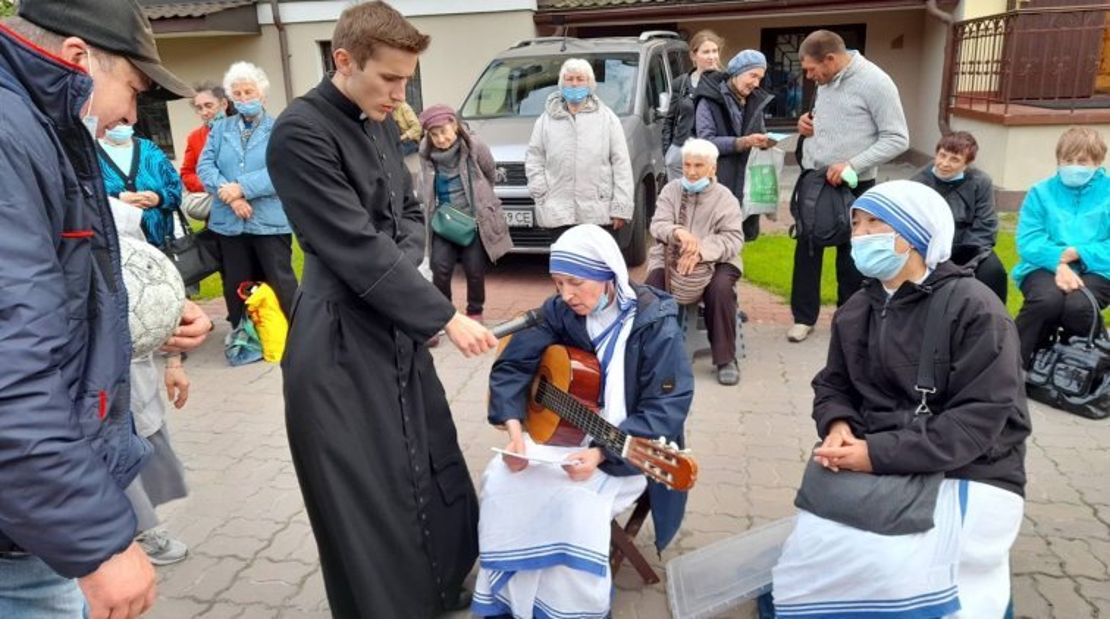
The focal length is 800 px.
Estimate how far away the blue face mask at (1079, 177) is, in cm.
478.1
